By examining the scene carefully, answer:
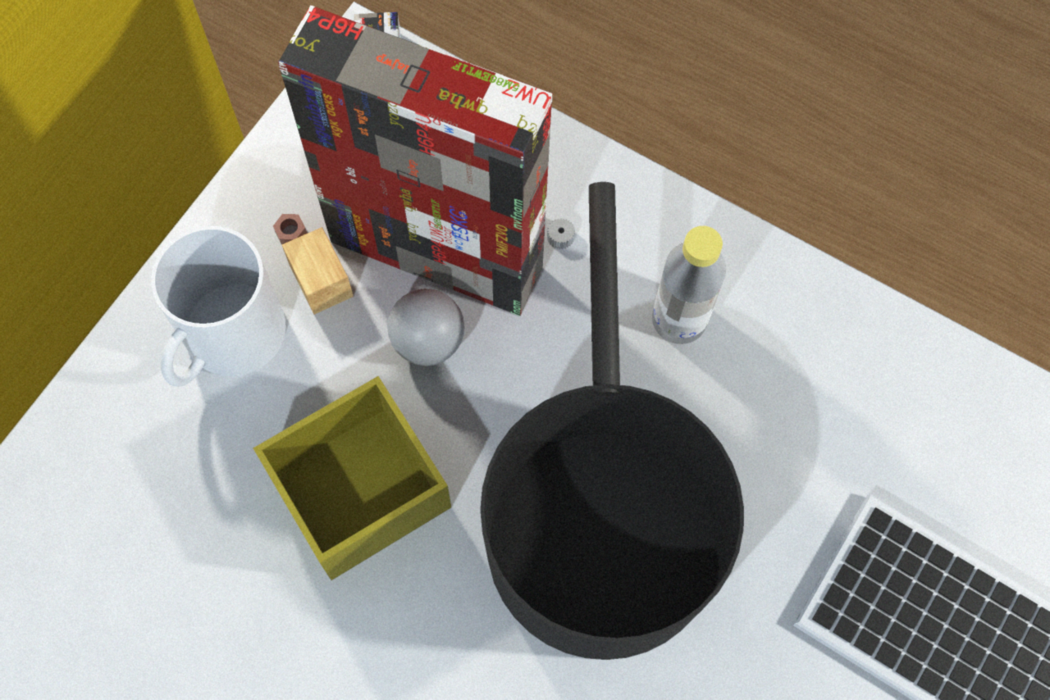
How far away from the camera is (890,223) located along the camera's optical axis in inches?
83.21

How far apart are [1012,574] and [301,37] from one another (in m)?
0.72

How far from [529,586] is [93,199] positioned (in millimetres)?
801

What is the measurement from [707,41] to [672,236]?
1145mm

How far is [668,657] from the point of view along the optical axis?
105.3cm

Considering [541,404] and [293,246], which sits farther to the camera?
[293,246]

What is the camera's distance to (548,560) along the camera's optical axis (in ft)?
3.53

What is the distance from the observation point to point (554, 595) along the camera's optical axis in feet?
3.50

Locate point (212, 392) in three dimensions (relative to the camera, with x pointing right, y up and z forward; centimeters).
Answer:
(-27.3, -3.7, 113.2)

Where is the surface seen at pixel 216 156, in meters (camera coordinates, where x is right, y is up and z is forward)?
(-0.421, 0.264, 1.769)

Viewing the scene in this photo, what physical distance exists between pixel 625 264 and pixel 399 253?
20.6 cm

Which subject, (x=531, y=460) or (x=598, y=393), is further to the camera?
(x=531, y=460)

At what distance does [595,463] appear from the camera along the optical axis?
1.11m

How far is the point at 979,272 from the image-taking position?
6.834 ft

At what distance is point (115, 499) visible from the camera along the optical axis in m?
1.10

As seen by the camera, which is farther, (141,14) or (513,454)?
(141,14)

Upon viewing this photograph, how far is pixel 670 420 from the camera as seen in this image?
104.0 cm
